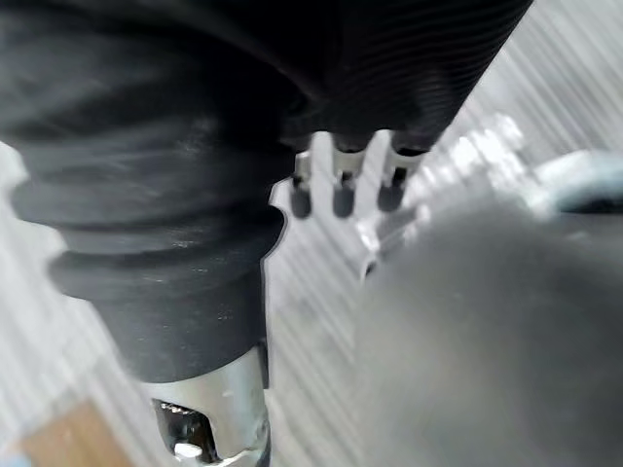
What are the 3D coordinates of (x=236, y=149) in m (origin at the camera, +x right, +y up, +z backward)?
(-0.014, 0.020, -0.060)

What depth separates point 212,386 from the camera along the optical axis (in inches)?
3.19

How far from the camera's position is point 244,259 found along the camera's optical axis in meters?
0.070

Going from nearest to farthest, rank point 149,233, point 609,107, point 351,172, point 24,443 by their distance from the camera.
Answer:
point 149,233, point 351,172, point 609,107, point 24,443

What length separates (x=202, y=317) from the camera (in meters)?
0.072

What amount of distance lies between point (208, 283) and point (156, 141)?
31 millimetres

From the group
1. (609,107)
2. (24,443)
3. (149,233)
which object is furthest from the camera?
(24,443)

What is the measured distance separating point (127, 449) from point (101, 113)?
112.6 cm

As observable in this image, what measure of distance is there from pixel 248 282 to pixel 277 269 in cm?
55.5

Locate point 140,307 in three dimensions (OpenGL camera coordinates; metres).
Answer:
(-0.037, -0.014, -0.066)

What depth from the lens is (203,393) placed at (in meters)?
0.080

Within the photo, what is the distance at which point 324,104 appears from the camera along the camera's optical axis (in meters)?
0.081

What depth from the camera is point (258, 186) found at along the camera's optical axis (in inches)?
2.65

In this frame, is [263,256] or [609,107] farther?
[609,107]

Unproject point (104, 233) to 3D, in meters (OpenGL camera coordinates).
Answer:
(-0.041, 0.002, -0.061)

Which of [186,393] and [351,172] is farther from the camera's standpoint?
[351,172]

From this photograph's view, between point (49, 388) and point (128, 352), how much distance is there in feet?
3.883

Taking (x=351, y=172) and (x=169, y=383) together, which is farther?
(x=351, y=172)

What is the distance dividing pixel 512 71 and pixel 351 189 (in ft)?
1.871

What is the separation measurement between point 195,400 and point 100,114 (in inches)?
2.81

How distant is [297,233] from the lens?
0.605 metres

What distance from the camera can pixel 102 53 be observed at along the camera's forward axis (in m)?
0.043

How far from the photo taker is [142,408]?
804 mm
